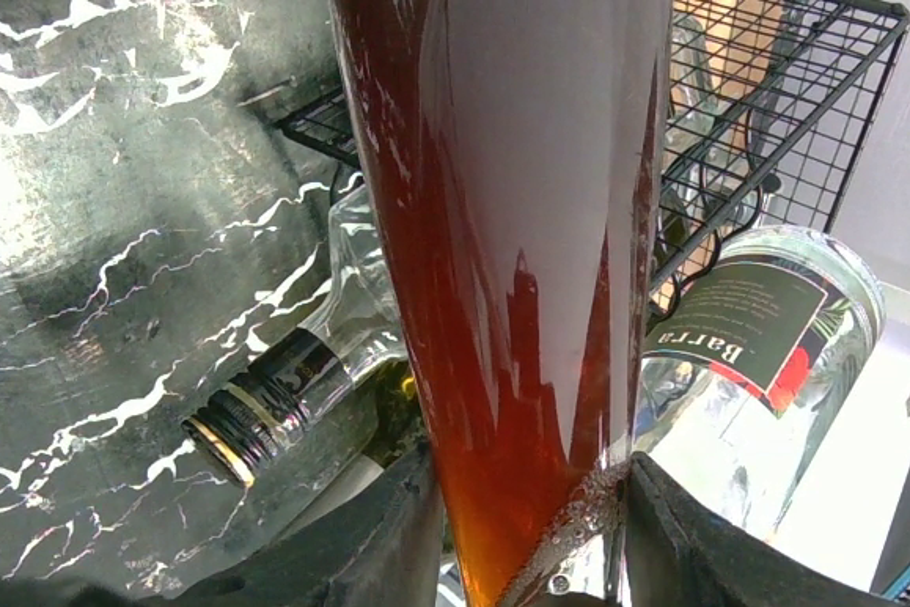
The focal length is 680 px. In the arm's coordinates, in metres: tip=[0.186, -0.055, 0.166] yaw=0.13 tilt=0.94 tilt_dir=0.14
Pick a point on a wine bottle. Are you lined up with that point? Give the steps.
Wine bottle: pixel (756, 354)
Going straight down, the gripper lands at: (132, 215)
Gap right in the image ≈ 0.133 m
Gap up in the image ≈ -0.073 m
Image right, in the arm's axes = (cos(yaw), sin(yaw)) = (cos(0.13), sin(0.13)) = (0.992, 0.130)
Image up, in the arm's axes = (-sin(yaw), cos(yaw)) = (-0.130, 0.992)
Move = gap right × image right + gap up × image up = 0.133 × (0.992, 0.130) + (-0.073) × (-0.130, 0.992) = (0.141, -0.055) m
Goal = tip + move = (0.186, -0.055) + (0.141, -0.055) = (0.327, -0.110) m
Distance to move = √(0.141² + (-0.055)²) = 0.151 m
Lined up (within 0.02 m)? 0.151 ≥ 0.02, so no
